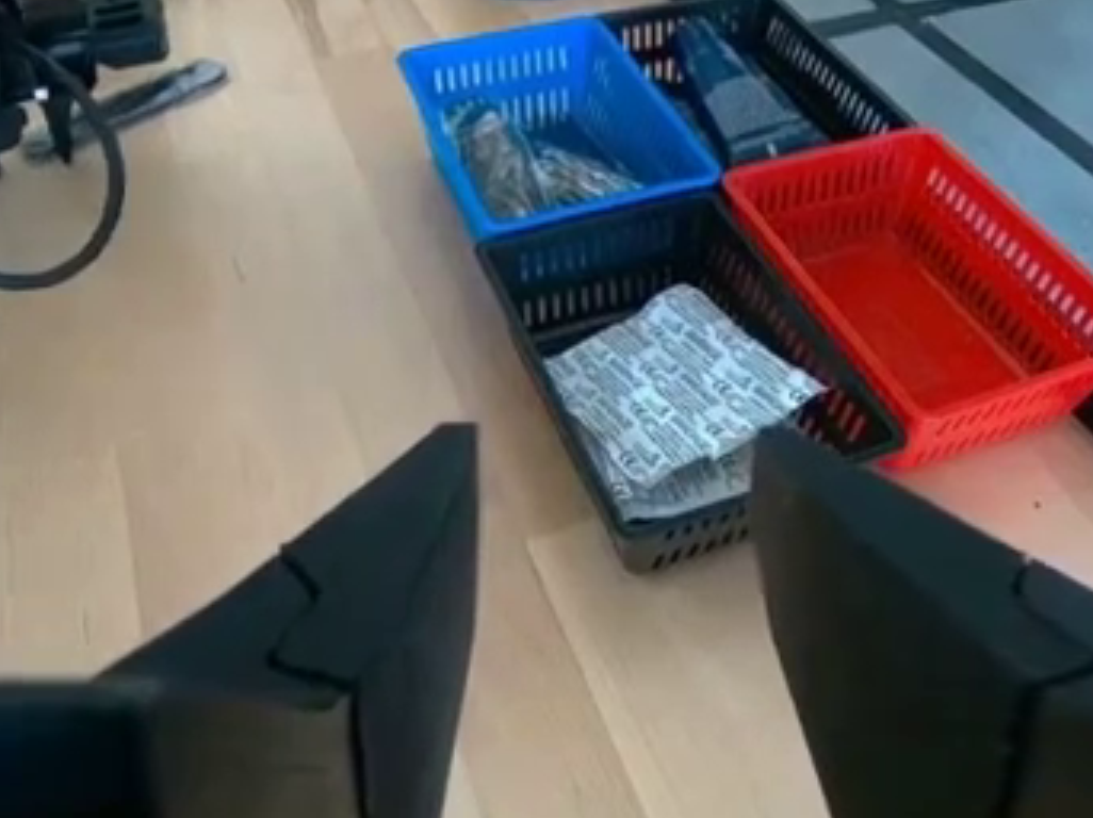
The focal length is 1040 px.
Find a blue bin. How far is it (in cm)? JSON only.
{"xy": [551, 71], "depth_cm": 56.9}
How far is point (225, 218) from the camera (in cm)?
52.8
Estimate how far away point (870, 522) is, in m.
0.081
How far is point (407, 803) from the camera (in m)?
0.072
